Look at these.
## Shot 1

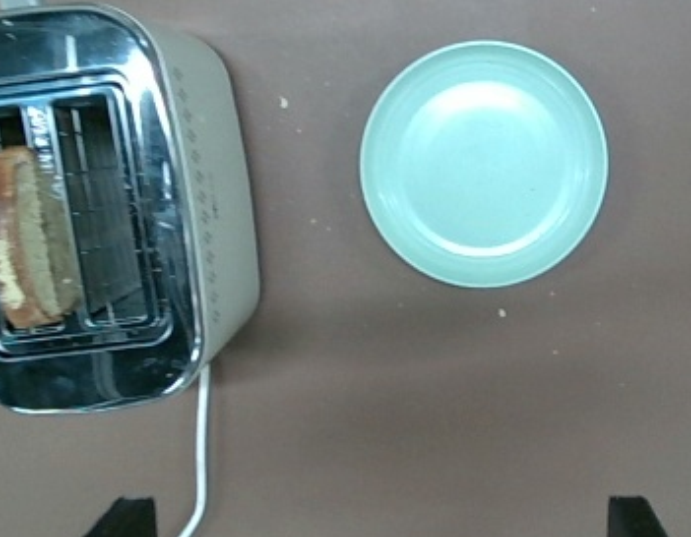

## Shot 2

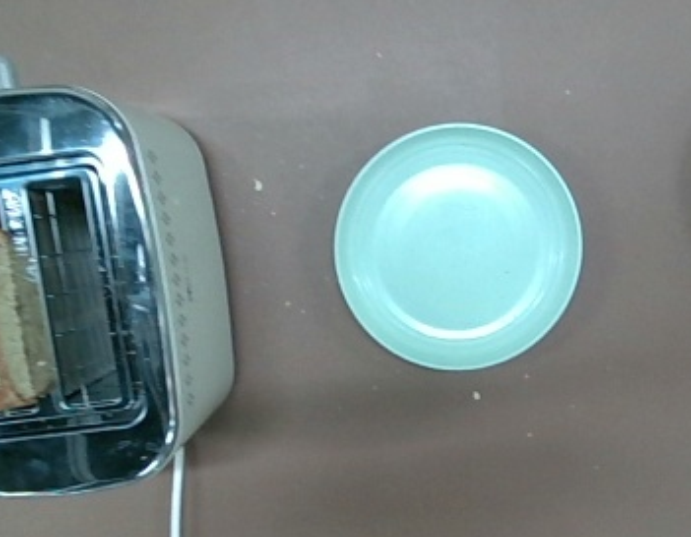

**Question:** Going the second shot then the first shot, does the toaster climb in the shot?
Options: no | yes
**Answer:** yes

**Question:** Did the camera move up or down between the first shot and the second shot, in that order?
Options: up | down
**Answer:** up

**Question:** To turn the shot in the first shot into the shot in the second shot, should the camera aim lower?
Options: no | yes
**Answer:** no

